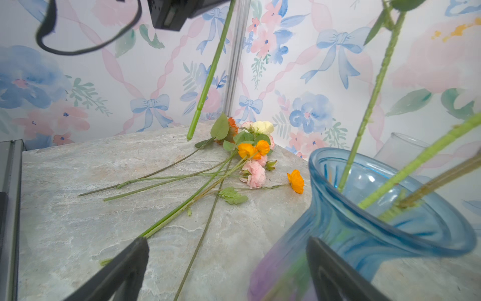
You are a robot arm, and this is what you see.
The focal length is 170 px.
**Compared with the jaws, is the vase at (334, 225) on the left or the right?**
Going by the photo, right.

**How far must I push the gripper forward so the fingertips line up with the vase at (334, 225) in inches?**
Around 0.9 inches to go.

